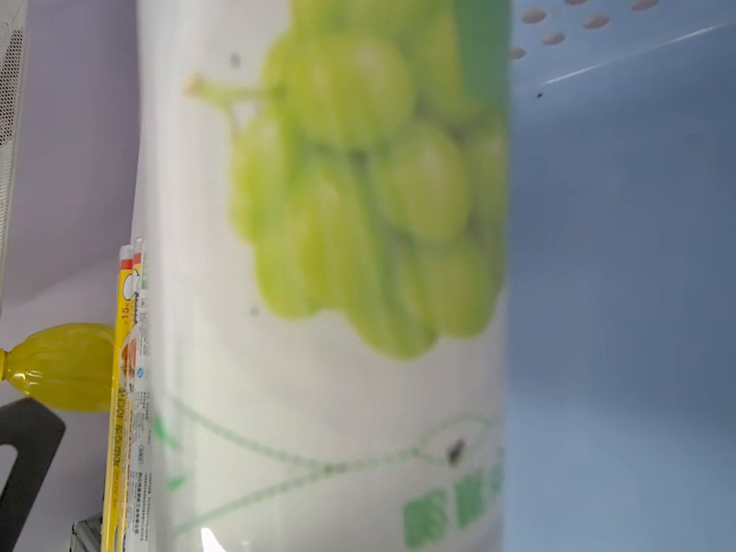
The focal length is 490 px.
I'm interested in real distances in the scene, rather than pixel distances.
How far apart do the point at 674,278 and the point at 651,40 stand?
0.266ft

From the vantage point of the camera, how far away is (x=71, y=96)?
2.036ft

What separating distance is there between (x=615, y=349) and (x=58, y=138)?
0.672 m

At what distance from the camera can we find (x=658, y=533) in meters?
0.164

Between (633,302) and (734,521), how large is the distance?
0.070m

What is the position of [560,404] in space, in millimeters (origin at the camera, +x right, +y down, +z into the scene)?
(74, 47, 193)

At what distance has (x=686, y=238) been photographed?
0.174 m

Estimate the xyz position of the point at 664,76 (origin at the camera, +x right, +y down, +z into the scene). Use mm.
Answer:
(102, -64, 188)

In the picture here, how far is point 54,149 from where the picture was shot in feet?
1.984

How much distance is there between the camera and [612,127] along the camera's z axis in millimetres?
197

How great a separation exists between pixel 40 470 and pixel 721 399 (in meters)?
0.227

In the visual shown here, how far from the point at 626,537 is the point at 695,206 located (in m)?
0.107

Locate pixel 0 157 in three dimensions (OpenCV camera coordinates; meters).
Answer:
(-0.359, -0.107, 0.456)

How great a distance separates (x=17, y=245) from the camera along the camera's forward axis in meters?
0.569

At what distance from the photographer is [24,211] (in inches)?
22.67

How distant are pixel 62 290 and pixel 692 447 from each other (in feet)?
2.206

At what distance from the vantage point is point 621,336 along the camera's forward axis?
18.3cm

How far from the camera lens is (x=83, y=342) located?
18.66 inches
